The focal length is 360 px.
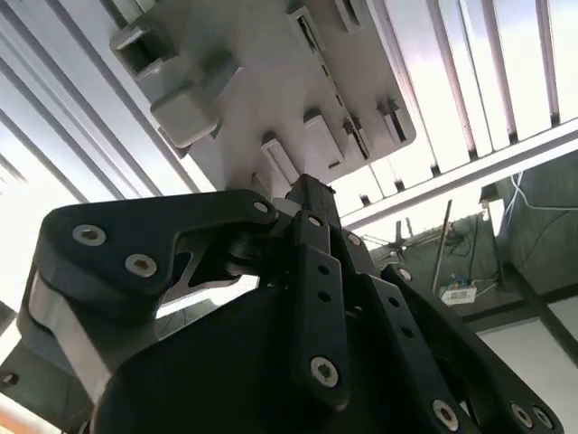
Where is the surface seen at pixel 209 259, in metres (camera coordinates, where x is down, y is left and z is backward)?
(0.014, 0.024, -0.110)

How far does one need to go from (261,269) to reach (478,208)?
1448 millimetres

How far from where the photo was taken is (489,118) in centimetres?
34.8

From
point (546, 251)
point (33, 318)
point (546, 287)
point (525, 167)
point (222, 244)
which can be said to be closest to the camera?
point (33, 318)

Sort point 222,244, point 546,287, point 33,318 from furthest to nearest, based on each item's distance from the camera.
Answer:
1. point 546,287
2. point 222,244
3. point 33,318

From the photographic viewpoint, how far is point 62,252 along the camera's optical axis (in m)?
0.068

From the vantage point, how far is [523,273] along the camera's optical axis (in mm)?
1546

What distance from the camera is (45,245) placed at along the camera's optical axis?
0.228 ft

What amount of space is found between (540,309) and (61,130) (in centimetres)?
173.5

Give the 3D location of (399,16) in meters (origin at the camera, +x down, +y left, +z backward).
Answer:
(-0.166, -0.094, -0.299)

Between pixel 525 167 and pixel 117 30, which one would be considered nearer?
pixel 117 30

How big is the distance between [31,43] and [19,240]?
0.238 meters

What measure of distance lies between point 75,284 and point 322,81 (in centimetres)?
29.4

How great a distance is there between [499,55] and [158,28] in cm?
29.9

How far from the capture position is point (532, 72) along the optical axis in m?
0.324

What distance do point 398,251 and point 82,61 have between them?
52.61 inches

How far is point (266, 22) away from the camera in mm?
296

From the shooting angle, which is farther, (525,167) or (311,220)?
(525,167)

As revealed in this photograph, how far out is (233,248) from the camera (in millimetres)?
111

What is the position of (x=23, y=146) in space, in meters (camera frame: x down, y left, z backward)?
(-0.070, 0.269, -0.361)

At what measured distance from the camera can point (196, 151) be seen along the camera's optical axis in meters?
0.358

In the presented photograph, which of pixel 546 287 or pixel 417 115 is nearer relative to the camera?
pixel 417 115

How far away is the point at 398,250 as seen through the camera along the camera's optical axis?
1.456 m
